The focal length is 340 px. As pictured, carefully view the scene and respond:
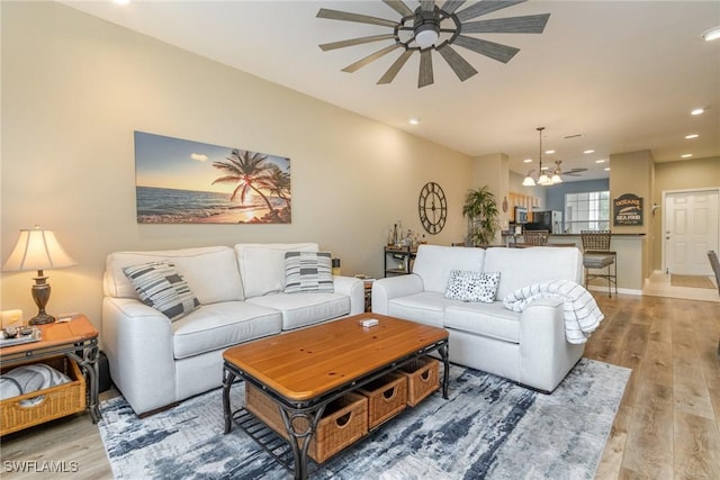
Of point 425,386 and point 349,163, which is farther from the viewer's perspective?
point 349,163

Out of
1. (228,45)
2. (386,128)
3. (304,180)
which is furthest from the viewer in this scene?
(386,128)

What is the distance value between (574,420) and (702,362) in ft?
5.89

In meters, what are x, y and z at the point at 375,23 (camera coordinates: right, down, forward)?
(0.09, -1.28, 2.00)

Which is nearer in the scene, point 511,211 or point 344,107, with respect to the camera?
point 344,107

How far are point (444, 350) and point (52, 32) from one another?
3.46 meters

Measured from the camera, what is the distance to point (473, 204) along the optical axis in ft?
21.9

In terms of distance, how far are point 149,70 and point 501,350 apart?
355 centimetres

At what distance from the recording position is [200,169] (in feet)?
10.1

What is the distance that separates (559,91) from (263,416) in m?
4.21

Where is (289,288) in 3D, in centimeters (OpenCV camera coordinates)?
(-66, 46, 319)

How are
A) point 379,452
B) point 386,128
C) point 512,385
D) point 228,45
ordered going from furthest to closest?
point 386,128
point 228,45
point 512,385
point 379,452

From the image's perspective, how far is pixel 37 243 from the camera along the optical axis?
208cm

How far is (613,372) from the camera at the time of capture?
2.62m

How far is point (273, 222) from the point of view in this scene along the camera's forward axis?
3.64 m

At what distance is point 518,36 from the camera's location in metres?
2.73

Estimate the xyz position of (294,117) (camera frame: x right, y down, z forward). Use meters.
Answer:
(-0.74, -1.37, 3.79)

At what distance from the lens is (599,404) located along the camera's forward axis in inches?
85.1

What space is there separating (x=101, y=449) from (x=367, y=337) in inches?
58.7

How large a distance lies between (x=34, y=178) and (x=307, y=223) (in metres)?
2.32

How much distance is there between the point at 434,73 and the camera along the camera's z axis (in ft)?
11.1

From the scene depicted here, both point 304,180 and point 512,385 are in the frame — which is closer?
point 512,385

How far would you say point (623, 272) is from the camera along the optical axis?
19.7 ft
